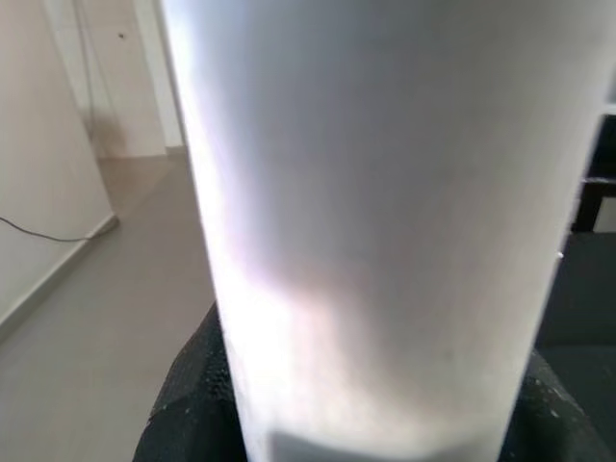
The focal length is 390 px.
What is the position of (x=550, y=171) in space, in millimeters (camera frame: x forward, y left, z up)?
(50, -31, 7)

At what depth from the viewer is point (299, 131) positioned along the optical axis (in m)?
0.049

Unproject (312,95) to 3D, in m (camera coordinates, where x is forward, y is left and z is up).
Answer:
(0.047, 0.000, 0.016)

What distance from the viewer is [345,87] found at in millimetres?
46

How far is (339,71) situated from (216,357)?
1.90 inches

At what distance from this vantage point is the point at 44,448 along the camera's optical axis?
0.776 metres

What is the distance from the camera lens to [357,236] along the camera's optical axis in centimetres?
5.2

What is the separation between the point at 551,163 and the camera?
5.0 cm

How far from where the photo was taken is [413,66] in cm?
4.5

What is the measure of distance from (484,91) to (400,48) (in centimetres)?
1.1

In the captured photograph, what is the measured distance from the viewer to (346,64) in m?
0.045

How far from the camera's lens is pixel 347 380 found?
5.4 centimetres

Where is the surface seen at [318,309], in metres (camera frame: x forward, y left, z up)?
(0.055, -0.001, -0.012)

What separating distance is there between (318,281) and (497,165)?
0.091 feet

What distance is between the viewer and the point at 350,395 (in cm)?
5.5

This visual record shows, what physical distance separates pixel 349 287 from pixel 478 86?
0.030 m
